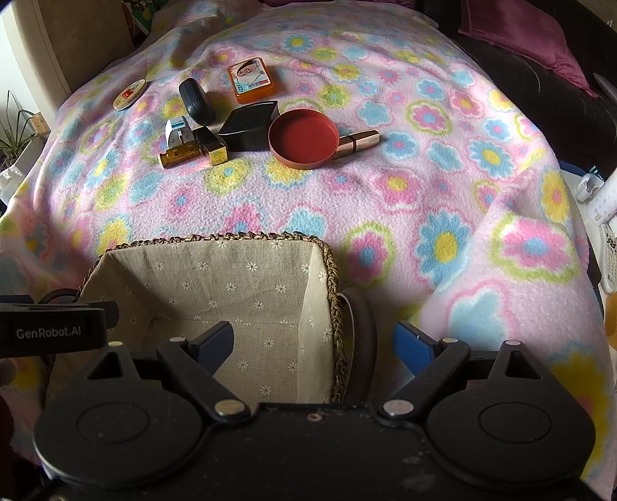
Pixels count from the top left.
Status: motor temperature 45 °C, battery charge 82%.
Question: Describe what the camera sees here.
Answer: A gripper with two jaws is held over a fabric-lined basket that sits on a soft blanket with a bright flower pattern. Several small items, including a round container and a few little boxes, are grouped further back on the blanket. A dark seat with a cushion is at the upper right, and part of a plant shows at the left.

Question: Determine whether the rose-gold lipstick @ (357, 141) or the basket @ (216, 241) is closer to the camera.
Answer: basket

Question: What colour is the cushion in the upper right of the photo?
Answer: The cushion is a dark purplish pink.

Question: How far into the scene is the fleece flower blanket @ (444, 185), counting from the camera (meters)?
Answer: 0.277

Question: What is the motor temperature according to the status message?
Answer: 45 °C

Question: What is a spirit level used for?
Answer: A spirit level is used to check whether a surface is perfectly horizontal or vertical.

